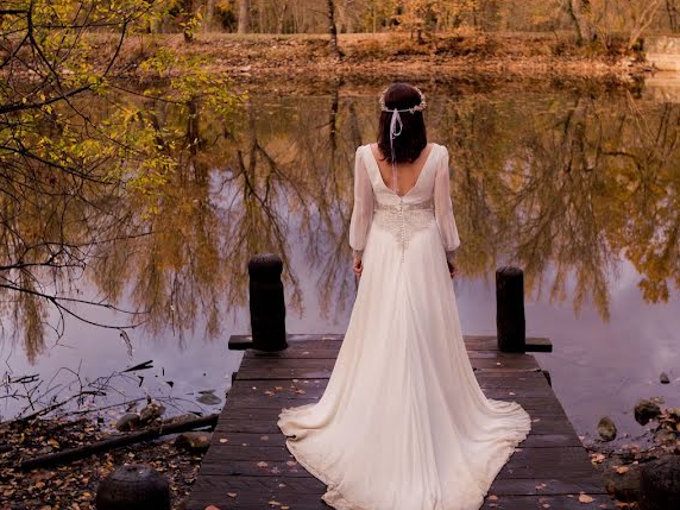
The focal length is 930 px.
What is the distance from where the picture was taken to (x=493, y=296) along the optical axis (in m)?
14.0

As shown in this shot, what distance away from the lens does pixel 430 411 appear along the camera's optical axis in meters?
5.78

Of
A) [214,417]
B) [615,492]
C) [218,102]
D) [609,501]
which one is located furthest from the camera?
[218,102]

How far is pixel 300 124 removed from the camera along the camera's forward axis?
28177 mm

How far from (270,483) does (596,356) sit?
21.7 feet

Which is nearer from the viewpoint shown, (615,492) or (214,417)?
(615,492)

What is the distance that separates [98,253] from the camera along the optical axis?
14786 millimetres

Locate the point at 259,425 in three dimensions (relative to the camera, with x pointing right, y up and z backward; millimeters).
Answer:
(-573, -1222, -6760)

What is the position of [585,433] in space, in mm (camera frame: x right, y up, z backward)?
(2416, -1757, -9031)

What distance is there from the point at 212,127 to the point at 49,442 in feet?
71.1

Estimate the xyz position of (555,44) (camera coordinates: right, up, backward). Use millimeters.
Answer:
(11610, 11335, -48987)

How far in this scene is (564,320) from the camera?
41.6 ft

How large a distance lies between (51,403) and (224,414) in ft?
11.8

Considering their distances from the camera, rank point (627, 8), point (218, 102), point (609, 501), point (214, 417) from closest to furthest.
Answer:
point (609, 501) → point (214, 417) → point (218, 102) → point (627, 8)

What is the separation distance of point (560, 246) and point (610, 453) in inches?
319

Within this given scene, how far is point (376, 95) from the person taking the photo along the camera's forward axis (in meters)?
35.9

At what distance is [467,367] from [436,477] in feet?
3.37

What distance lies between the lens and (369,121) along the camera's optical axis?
28497mm

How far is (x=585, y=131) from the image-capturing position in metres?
27.1

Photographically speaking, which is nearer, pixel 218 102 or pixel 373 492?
pixel 373 492

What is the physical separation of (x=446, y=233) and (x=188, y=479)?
331 cm

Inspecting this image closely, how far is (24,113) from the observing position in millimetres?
7171

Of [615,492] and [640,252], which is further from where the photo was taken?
[640,252]
